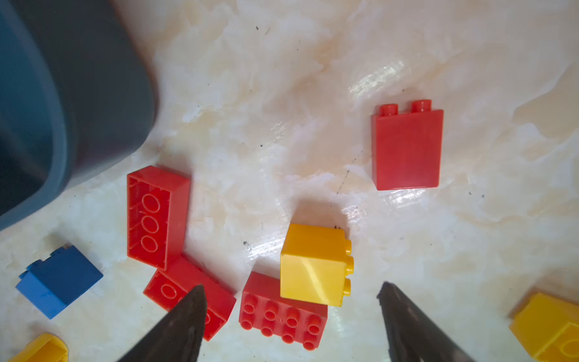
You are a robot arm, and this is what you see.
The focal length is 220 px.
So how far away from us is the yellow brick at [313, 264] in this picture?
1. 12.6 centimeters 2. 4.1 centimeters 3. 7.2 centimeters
1. 12.6 centimeters
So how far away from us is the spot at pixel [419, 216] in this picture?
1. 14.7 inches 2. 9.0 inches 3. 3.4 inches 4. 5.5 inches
4. 5.5 inches
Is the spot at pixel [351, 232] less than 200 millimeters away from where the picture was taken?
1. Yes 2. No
1. Yes
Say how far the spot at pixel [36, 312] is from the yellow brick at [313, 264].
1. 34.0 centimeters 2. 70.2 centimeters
1. 34.0 centimeters
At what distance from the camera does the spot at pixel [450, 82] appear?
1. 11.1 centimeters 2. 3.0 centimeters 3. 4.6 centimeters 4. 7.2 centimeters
1. 11.1 centimeters
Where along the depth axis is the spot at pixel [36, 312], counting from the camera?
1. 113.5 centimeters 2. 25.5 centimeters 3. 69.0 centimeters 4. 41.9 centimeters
2. 25.5 centimeters
